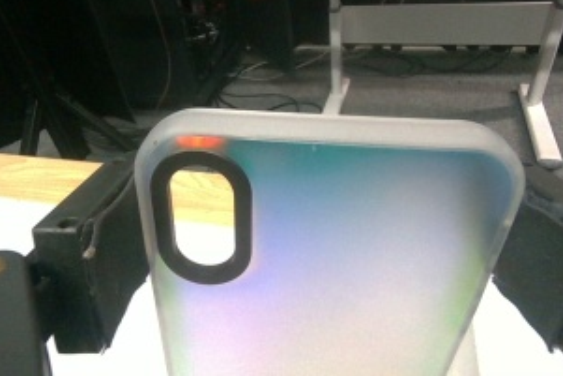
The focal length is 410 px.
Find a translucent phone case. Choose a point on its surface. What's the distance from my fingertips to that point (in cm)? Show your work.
Where the fingertips would meet: at (304, 174), depth ≈ 11.2 cm
Translucent phone case: at (345, 264), depth ≈ 7.7 cm
Ahead = object depth - fingertip depth = 7.7 - 11.2 = -3.5 cm
Right of the fingertips ≈ 0.5 cm
Down from the fingertips ≈ 1.5 cm
Straight-line distance = sqrt(ahead^2 + right^2 + down^2) = sqrt((-3.5)^2 + 0.5^2 + 1.5^2) = 3.8 cm
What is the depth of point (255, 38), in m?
1.947
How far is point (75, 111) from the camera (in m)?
1.471
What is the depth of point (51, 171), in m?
0.530
